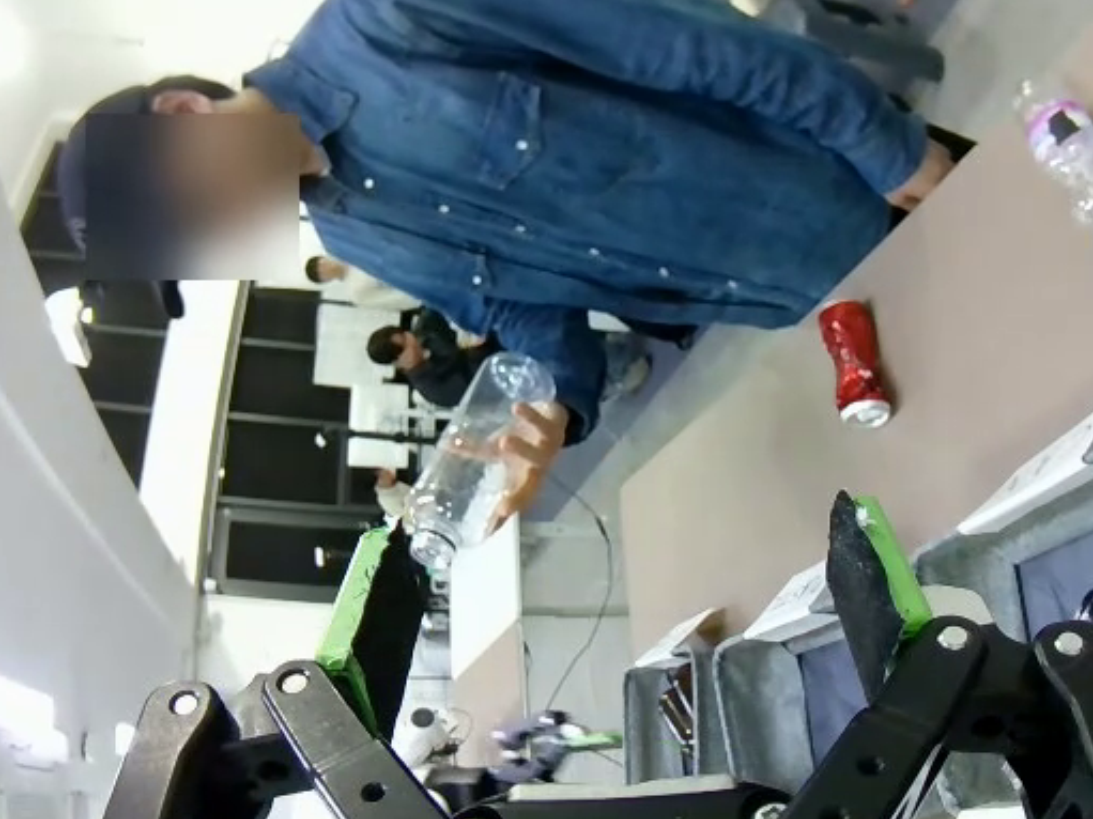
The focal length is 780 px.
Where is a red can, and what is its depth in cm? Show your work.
Location: (850, 362)
Edges: (841, 300), (869, 425)
Size in the image = sqrt((869 - 841)^2 + (425 - 300)^2) = 128 px
Real size: about 13.3 cm
Depth = focal length * real size / size in the image = 780 * 13.3 / 128 = 81.0 cm
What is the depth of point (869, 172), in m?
0.834
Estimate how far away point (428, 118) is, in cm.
77.9
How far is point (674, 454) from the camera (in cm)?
123.3
